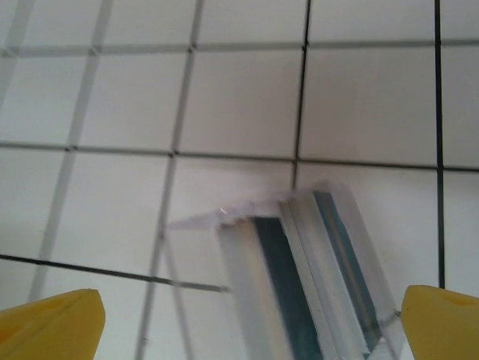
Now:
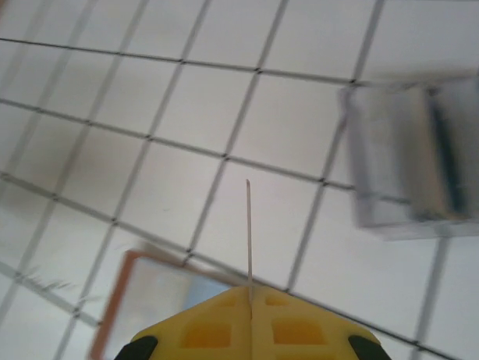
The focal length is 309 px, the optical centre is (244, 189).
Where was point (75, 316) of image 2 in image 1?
out of view
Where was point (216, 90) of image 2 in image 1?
[123, 185]
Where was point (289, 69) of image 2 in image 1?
[212, 149]
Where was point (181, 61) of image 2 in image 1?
[70, 148]
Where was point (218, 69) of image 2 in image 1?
[120, 157]
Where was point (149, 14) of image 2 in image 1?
[15, 86]
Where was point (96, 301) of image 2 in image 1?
out of view
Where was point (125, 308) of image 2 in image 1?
out of view
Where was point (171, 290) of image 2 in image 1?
out of view
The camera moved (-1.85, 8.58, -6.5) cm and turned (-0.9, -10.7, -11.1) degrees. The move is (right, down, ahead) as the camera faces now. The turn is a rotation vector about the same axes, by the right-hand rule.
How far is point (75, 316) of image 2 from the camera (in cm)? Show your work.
Match in image 1: out of view, so can't triangulate
Estimated depth ≈ 31.6 cm
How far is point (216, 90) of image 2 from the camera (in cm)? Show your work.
Match in image 1: (123, 185)
Lens distortion: small
Corrected for the turn = (123, 185) rotated by (0.9, 10.7, 11.1) degrees = (189, 164)
Disparity in y = 164 − 90 = 74 px
Pixels from centre = 164 − 189 = -25 px
Depth = (focal length × move down − pixels from centre × move ahead) ÷ disparity = (309 × 8.58 − (-25) × (-6.5)) ÷ 74 = (2651.22 − 162.5) ÷ 74 = 2488.72 ÷ 74 = 33.6 cm
